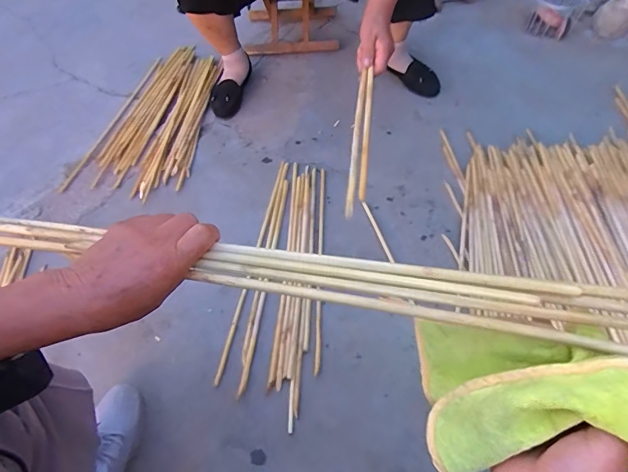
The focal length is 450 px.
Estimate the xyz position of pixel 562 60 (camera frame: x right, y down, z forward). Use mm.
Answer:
(699, -500, 1298)

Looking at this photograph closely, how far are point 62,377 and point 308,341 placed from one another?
1.295ft

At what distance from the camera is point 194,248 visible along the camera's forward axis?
35.3cm

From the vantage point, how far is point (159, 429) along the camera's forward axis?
0.722 m

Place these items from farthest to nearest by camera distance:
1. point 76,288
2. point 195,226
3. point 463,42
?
point 463,42 → point 195,226 → point 76,288

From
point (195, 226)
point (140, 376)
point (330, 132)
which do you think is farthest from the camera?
point (330, 132)

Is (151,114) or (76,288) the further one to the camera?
(151,114)

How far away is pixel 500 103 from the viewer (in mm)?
1172

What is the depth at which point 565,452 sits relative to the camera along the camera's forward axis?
305 mm

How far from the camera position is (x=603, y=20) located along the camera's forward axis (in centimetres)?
131.7

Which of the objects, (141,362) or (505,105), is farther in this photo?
(505,105)

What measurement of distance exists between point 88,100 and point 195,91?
12.62 inches

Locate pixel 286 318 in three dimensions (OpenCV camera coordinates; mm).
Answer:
(-53, 146, 826)

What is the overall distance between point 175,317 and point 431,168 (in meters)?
0.653

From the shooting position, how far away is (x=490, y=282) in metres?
0.366

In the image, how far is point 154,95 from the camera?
3.841 feet

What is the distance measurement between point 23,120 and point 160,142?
42.6cm

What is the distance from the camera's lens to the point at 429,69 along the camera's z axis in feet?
3.919

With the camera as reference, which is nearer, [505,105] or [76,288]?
[76,288]

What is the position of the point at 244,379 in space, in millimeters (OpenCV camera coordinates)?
(-120, 239, 773)

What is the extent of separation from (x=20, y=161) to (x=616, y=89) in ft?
5.065

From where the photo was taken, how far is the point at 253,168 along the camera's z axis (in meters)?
1.046

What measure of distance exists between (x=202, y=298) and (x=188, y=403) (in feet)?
0.608
